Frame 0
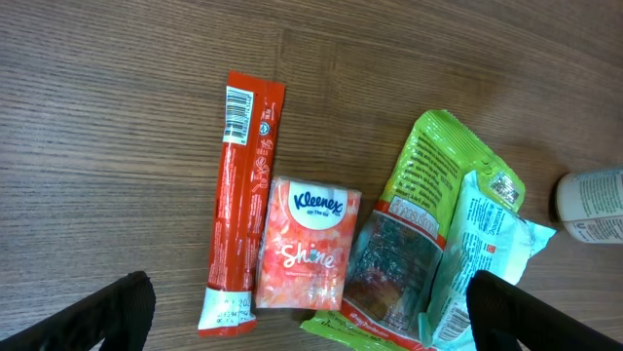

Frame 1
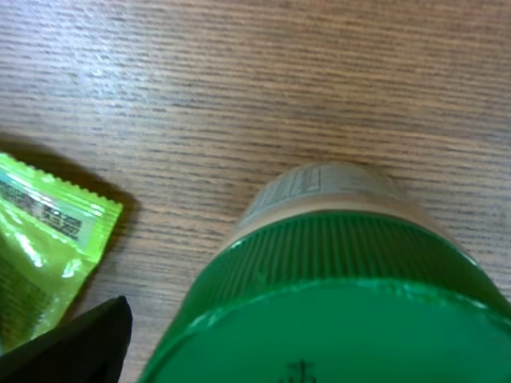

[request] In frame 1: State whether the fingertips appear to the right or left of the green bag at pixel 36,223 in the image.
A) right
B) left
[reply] A
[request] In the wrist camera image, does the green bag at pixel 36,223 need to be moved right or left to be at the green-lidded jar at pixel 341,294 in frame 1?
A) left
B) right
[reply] B
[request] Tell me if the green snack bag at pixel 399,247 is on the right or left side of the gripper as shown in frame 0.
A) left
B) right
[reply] B
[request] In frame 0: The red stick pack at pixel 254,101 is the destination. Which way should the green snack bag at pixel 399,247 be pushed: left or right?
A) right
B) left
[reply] B
